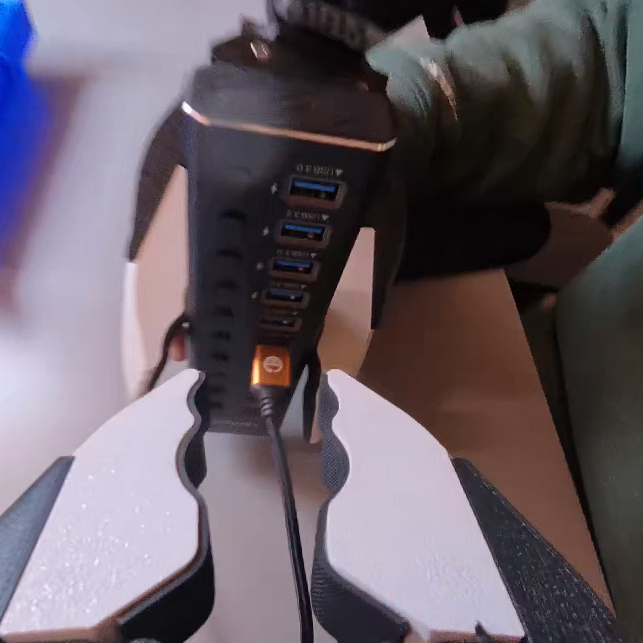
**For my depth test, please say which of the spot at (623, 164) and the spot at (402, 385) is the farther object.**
spot at (623, 164)

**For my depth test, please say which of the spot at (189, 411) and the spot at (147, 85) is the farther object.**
spot at (147, 85)

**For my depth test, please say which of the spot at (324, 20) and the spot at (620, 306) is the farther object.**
spot at (620, 306)

